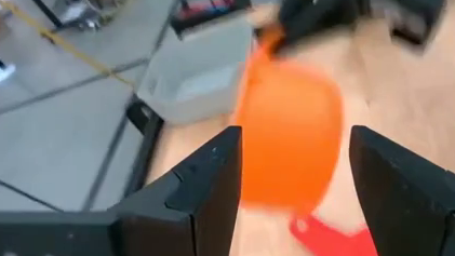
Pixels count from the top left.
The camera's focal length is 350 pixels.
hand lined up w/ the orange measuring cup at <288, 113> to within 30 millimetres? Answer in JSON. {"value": true}
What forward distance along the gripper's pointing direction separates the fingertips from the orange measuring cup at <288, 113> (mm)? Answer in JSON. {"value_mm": 67}
